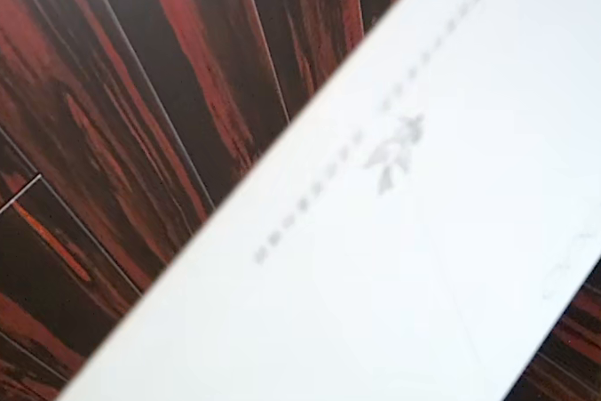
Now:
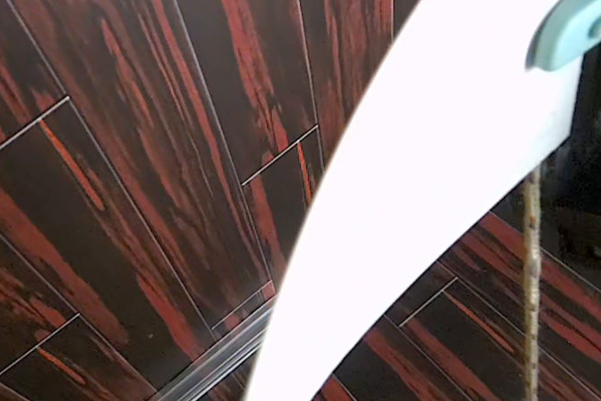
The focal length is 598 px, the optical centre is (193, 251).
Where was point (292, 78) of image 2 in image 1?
[270, 124]
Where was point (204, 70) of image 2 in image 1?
[178, 129]
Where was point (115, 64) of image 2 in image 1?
[86, 136]
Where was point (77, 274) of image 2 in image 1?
[70, 347]
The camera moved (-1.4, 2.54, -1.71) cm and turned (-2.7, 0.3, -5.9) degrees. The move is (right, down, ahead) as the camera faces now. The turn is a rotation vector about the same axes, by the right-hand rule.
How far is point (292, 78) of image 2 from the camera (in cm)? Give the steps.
In image 1: (270, 124)
Lens distortion: small, but non-square pixels can throw off triangulation
Depth by eye ≈ 59.5 cm
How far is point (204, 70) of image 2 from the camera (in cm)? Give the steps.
In image 1: (178, 129)
Lens distortion: small, but non-square pixels can throw off triangulation
Depth by eye ≈ 52.7 cm
